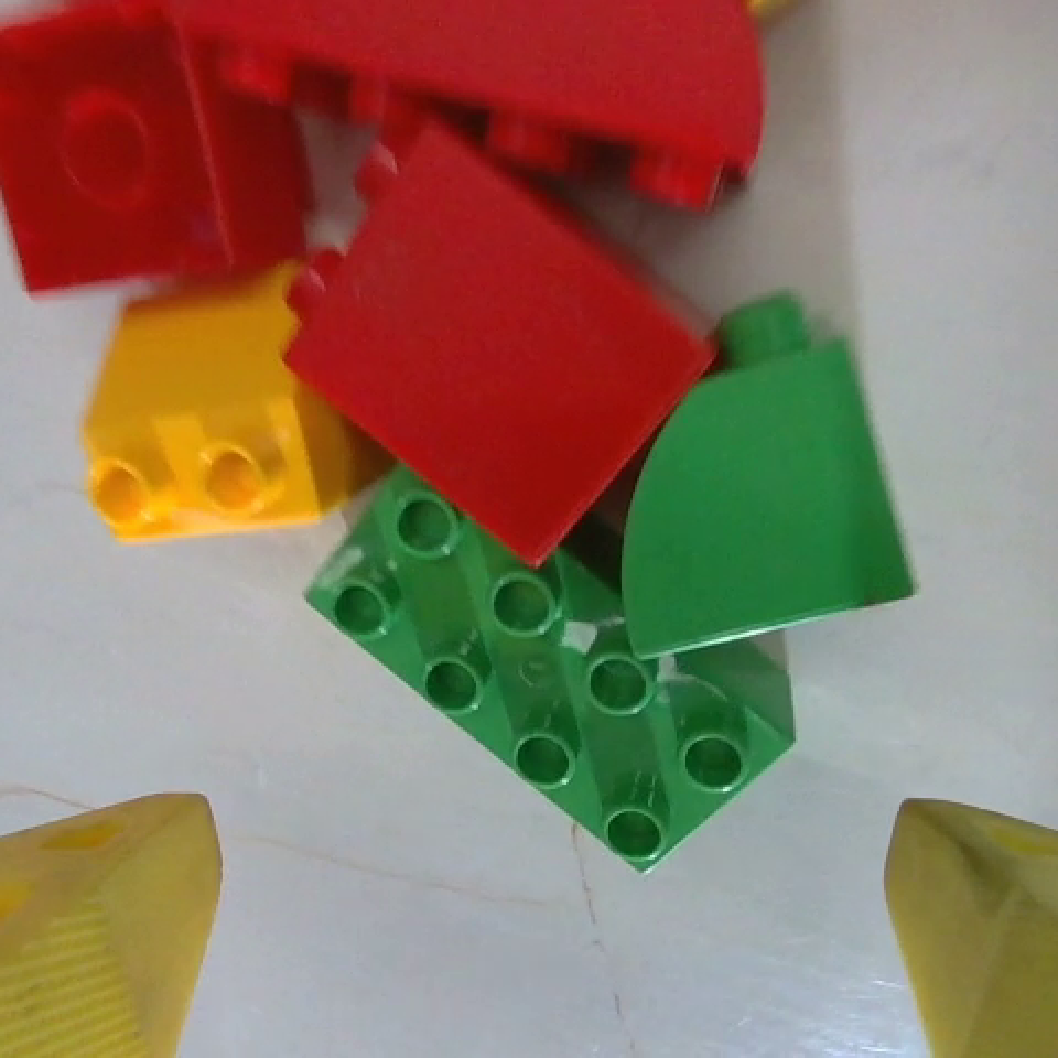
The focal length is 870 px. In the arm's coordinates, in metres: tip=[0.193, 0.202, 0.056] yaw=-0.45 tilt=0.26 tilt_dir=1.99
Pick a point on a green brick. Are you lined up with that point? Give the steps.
Green brick: pixel (547, 706)
Spot straight below the gripper: (591, 724)
Gap right in the image ≈ -0.007 m
Gap up in the image ≈ 0.002 m
Image right, in the arm's axes = (cos(yaw), sin(yaw)) = (cos(-0.45), sin(-0.45)) = (0.900, -0.435)
Image up, in the arm's axes = (-sin(yaw), cos(yaw)) = (0.435, 0.900)
Move = gap right × image right + gap up × image up = -0.007 × (0.900, -0.435) + 0.002 × (0.435, 0.900) = (-0.005, 0.005) m
Target = tip + move = (0.193, 0.202) + (-0.005, 0.005) = (0.188, 0.207) m
Length of the move = √((-0.005)² + 0.005²) = 0.007 m
Lined up (within 0.02 m)? 0.007 < 0.02, so yes
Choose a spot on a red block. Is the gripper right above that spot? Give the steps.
Red block: pixel (492, 364)
Spot straight below the gripper: (591, 724)
Gap right in the image ≈ -0.010 m
Gap up in the image ≈ 0.050 m
Image right, in the arm's axes = (cos(yaw), sin(yaw)) = (cos(-0.45), sin(-0.45)) = (0.900, -0.435)
Image up, in the arm's axes = (-sin(yaw), cos(yaw)) = (0.435, 0.900)
Move = gap right × image right + gap up × image up = -0.010 × (0.900, -0.435) + 0.050 × (0.435, 0.900) = (0.013, 0.049) m
Target = tip + move = (0.193, 0.202) + (0.013, 0.049) = (0.206, 0.251) m
Length of the move = √(0.013² + 0.049²) = 0.051 m
Lined up (within 0.02 m)? 0.051 ≥ 0.02, so no
